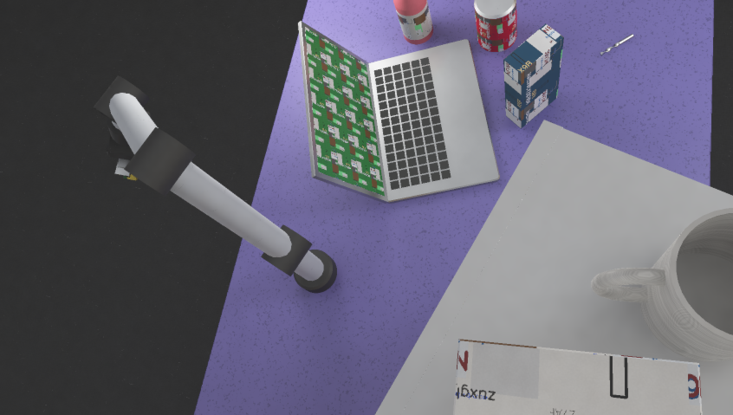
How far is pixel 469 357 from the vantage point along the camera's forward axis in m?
0.25

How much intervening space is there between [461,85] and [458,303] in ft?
2.42

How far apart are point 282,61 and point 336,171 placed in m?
1.32

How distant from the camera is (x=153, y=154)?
65.3 centimetres

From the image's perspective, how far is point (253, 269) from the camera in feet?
3.54

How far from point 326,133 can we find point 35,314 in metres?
1.62

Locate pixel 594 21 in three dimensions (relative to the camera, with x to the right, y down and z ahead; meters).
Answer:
(0.430, -0.351, 1.080)

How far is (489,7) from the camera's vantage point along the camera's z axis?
3.339 feet

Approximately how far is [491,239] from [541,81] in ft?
1.93

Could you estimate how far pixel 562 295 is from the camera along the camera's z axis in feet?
1.35

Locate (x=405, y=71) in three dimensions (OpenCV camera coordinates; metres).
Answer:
(0.078, -0.268, 1.129)

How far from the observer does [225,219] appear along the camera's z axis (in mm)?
765

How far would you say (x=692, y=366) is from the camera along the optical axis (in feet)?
0.75

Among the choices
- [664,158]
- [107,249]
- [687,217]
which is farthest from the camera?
[107,249]

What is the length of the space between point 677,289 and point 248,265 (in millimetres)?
868

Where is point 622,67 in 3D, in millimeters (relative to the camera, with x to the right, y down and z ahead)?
(462, -253, 1035)

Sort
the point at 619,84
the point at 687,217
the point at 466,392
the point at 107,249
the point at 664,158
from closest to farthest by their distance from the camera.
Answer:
the point at 466,392, the point at 687,217, the point at 664,158, the point at 619,84, the point at 107,249

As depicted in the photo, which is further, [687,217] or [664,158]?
[664,158]

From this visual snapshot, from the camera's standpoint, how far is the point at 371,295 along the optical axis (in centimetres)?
100.5

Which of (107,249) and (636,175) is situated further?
(107,249)

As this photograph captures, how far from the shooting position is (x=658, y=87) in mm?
1006

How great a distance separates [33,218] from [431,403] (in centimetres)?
221.7

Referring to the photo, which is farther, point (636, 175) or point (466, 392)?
point (636, 175)
